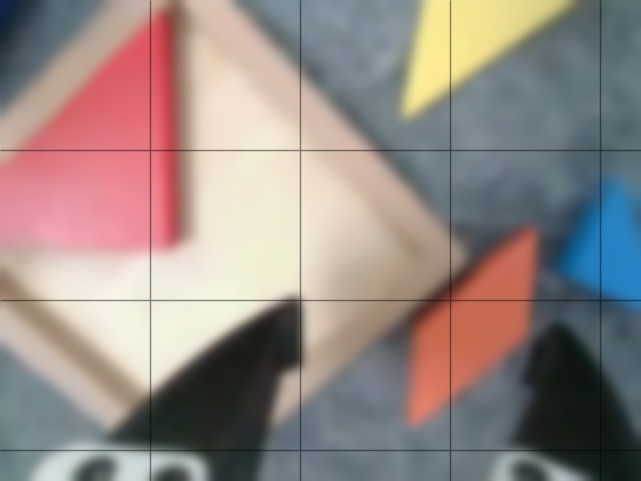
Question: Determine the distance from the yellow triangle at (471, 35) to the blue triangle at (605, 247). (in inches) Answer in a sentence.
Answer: The segment joining the yellow triangle at (471, 35) and the blue triangle at (605, 247) has a length of 2.9 in.

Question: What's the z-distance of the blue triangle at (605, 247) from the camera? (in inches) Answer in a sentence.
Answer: The distance between the lens and the blue triangle at (605, 247) is 5.4 in.

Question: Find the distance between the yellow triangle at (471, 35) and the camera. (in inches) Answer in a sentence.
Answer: From where the picture was taken, the yellow triangle at (471, 35) is about 5.0 in away.

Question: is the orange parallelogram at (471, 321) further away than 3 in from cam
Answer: Yes.

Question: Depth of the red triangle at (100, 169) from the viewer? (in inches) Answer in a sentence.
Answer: From where the picture was taken, the red triangle at (100, 169) is about 5.1 in away.

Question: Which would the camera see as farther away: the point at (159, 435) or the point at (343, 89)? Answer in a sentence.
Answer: Between the point at (159, 435) and the point at (343, 89), the more distant from the lens is the point at (343, 89).

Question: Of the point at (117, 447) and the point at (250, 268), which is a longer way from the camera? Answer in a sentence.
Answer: When the point at (117, 447) and the point at (250, 268) are compared by camera distance, the farther is the point at (250, 268).

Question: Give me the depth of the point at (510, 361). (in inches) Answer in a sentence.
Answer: The point at (510, 361) sits 6.0 in from the camera.

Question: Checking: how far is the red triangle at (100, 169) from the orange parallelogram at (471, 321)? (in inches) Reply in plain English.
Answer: Straight-line distance, the red triangle at (100, 169) to the orange parallelogram at (471, 321): 4.7 in.

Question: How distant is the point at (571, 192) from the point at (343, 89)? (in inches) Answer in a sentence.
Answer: The straight-line distance between the point at (343, 89) and the point at (571, 192) is 3.1 in.

